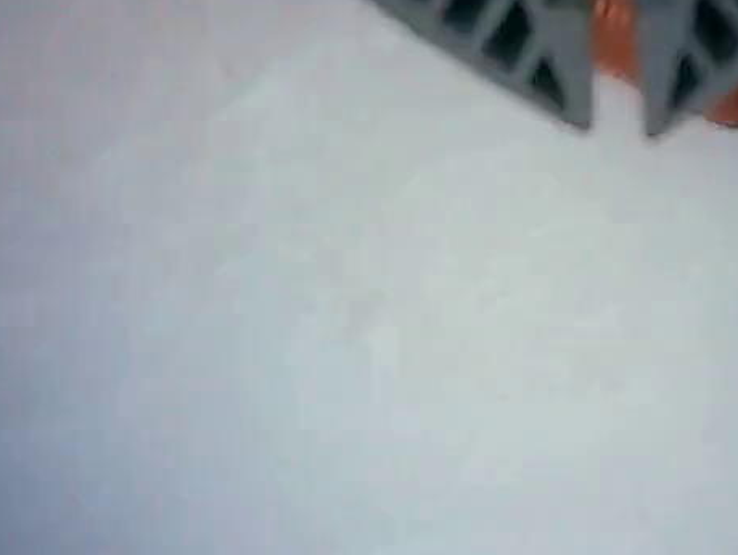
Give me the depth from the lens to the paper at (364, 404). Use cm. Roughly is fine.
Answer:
I'd estimate 17 cm.
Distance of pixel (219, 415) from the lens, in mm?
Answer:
Depth: 173 mm.
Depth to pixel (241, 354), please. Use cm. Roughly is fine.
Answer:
It's 18 cm away.
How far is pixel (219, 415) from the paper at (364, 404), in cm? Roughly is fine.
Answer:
My estimate is 3 cm.
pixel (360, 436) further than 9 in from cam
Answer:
No.
